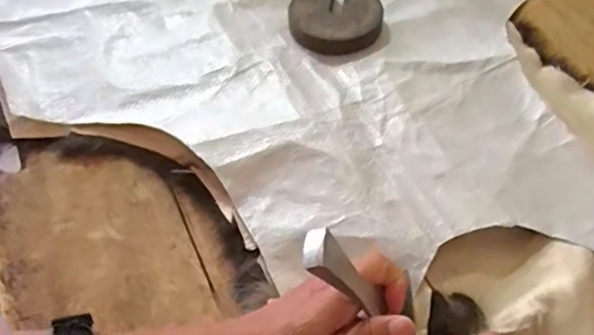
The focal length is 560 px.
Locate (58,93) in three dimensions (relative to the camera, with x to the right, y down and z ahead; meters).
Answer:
(-0.215, -0.067, 0.519)

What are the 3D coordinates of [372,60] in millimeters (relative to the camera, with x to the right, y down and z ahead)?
(76, -106, 561)

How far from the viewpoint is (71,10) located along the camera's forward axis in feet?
1.929

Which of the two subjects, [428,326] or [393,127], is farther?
[393,127]

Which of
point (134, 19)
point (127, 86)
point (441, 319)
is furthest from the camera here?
point (134, 19)

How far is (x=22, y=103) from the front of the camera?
0.507m

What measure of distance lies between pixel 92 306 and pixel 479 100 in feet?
1.226

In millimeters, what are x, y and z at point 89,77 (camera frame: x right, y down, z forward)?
(-192, -83, 532)

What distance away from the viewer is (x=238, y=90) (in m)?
0.522

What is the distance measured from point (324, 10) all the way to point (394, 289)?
33.9 centimetres

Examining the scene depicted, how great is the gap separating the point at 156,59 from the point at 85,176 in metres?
0.137

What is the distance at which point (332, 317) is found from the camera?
12.78 inches

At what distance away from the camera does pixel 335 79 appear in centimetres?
54.5

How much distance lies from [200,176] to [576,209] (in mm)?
305

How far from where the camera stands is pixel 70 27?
572 millimetres

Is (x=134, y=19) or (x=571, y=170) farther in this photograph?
(x=134, y=19)

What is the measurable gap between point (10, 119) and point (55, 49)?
9.0cm

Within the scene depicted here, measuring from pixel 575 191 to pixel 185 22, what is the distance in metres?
0.401

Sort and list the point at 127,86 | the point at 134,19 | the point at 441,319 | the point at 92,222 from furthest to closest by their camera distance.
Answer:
the point at 134,19 → the point at 127,86 → the point at 92,222 → the point at 441,319

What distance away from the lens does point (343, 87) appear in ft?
1.745

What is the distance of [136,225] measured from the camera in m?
0.457

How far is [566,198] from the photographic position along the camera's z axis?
0.442 metres

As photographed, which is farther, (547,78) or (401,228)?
(547,78)
